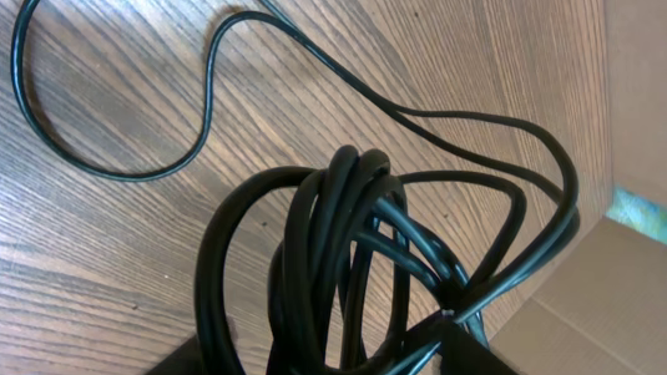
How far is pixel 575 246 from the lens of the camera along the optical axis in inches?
29.87

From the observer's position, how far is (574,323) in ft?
2.272

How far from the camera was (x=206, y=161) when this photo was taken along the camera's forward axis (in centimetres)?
29.5

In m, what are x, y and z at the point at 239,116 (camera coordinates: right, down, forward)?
(-0.067, -0.051, 0.293)

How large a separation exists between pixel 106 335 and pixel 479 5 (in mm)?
418

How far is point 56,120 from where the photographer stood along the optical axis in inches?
9.30

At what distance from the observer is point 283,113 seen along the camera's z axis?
12.18 inches

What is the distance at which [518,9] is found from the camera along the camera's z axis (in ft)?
1.274

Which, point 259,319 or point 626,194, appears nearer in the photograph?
point 259,319

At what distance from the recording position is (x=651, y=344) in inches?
24.69

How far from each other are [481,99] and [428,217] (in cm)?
14.2

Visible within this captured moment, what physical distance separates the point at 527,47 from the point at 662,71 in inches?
7.55

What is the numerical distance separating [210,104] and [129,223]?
0.335ft

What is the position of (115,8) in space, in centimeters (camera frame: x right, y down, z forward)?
(-12.0, -9.9, 22.7)

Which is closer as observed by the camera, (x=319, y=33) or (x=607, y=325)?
(x=319, y=33)

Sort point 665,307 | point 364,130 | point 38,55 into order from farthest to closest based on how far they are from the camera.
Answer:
point 665,307, point 364,130, point 38,55

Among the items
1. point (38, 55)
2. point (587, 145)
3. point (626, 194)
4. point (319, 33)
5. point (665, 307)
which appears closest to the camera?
point (38, 55)

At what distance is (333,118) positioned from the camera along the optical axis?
33.5 centimetres

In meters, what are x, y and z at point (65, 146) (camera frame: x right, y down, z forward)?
(-0.160, -0.025, 0.244)

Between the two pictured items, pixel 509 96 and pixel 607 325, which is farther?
pixel 607 325

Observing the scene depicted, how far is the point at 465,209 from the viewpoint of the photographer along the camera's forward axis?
498 mm

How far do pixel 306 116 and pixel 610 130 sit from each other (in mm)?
531

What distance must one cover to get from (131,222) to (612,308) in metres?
0.760
